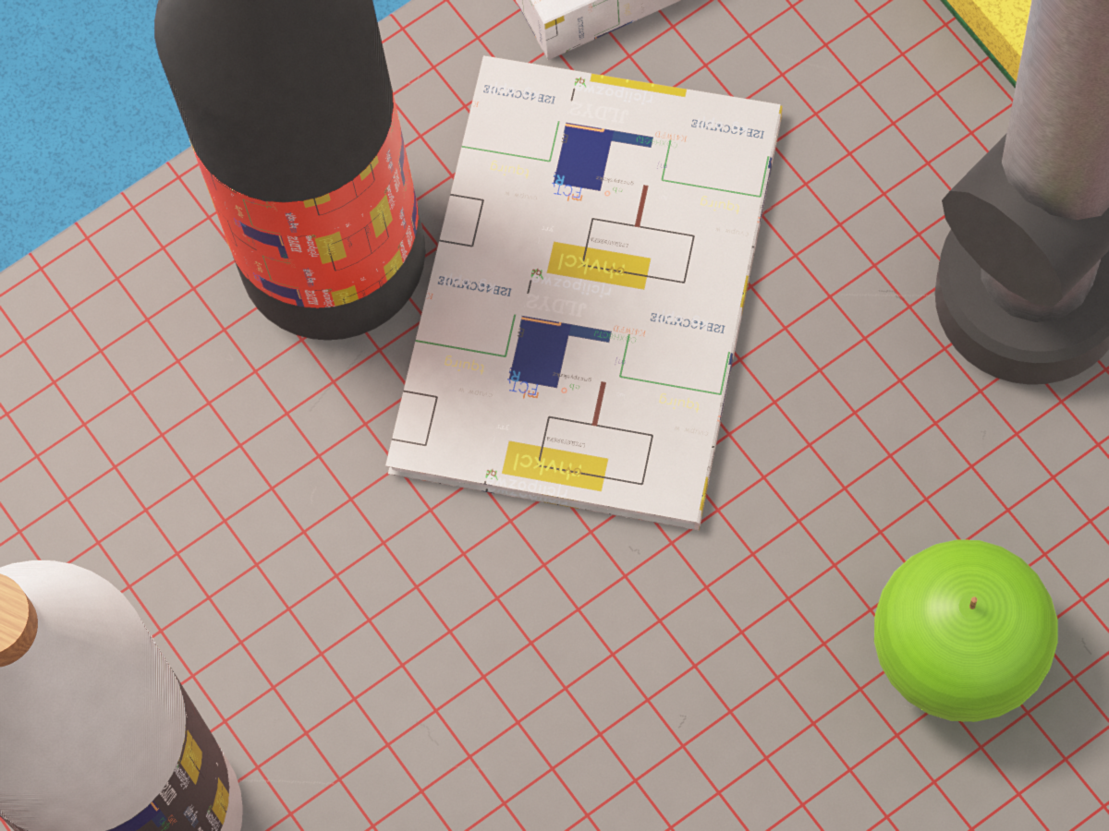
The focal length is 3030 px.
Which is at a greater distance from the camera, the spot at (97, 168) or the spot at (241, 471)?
the spot at (97, 168)
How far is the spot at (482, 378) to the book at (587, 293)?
approximately 0.06 m
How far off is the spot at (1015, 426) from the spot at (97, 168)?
approximately 0.97 m
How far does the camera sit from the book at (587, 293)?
approximately 1.39 m
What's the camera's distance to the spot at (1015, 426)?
approximately 1.37 m
